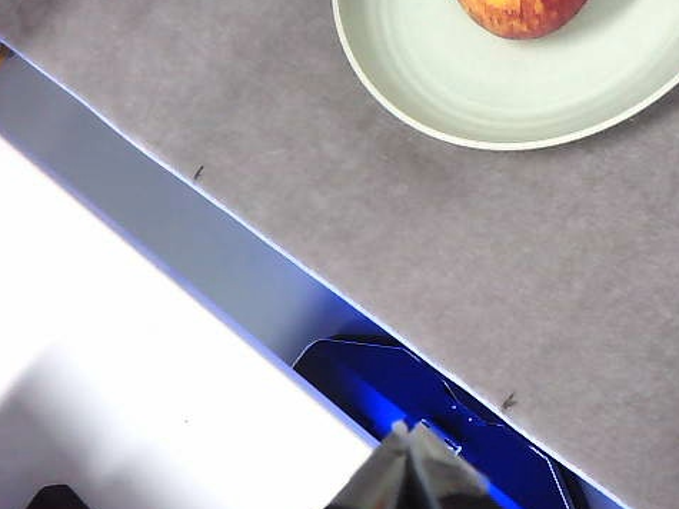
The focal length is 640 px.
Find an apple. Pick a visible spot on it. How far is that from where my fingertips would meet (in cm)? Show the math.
Where the fingertips would meet: pixel (409, 445), depth ≈ 13.4 cm
Apple: pixel (521, 2), depth ≈ 28.0 cm
Forward = object depth - fingertip depth = 28.0 - 13.4 = 14.6 cm
Right of the fingertips ≈ 4.8 cm
Down from the fingertips ≈ -16.4 cm
Distance = √(forward² + right² + down²) = √(14.6² + 4.8² + (-16.4)²) = 22.5 cm
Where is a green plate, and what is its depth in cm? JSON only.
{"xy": [513, 100], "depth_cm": 32.2}
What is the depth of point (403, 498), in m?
0.113
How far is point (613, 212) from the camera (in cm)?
30.4
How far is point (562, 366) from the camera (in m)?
0.300
